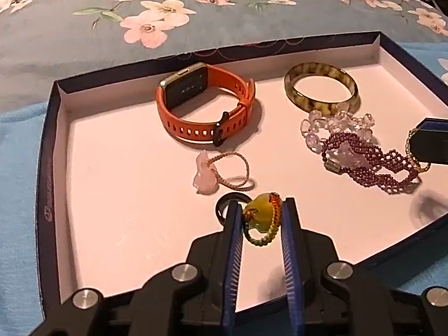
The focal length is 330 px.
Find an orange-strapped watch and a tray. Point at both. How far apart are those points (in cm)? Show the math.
Orange-strapped watch: at (187, 84), depth ≈ 23.3 cm
Tray: at (122, 213), depth ≈ 16.9 cm
Difference across the image ≈ 8.4 cm
Depth difference = 23.3 - 16.9 = 6.4 cm
Total distance = sqrt(difference across the image^2 + depth difference^2) = sqrt(8.4^2 + 6.4^2) = 10.6 cm
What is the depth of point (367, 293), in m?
0.069
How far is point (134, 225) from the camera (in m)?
0.164
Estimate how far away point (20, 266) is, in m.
0.131
